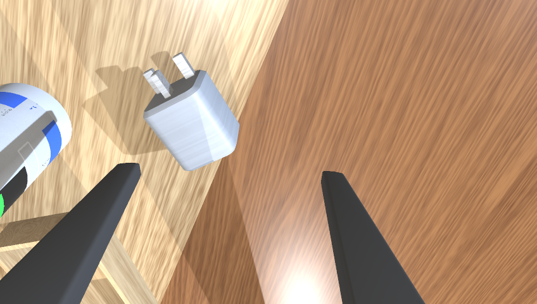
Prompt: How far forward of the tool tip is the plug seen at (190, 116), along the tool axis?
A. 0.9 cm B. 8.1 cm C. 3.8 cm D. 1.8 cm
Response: B

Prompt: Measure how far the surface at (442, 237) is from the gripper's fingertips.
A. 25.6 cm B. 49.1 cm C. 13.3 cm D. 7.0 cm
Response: A

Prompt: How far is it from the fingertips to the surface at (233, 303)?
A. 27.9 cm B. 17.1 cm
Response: A

